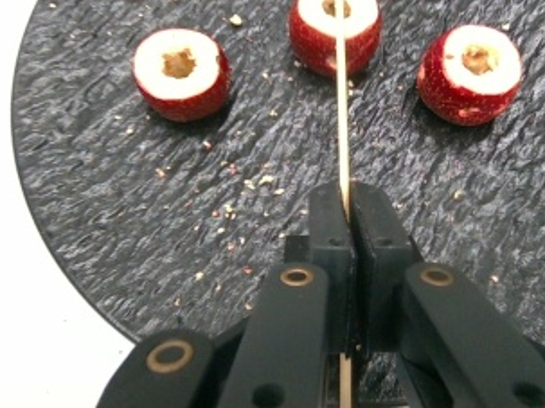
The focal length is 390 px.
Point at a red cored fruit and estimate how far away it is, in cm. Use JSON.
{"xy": [470, 70], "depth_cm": 12.3}
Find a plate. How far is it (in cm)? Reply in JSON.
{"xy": [168, 202], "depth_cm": 12.1}
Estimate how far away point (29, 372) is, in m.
0.121
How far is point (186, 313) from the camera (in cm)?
10.7
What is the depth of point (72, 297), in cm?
12.7
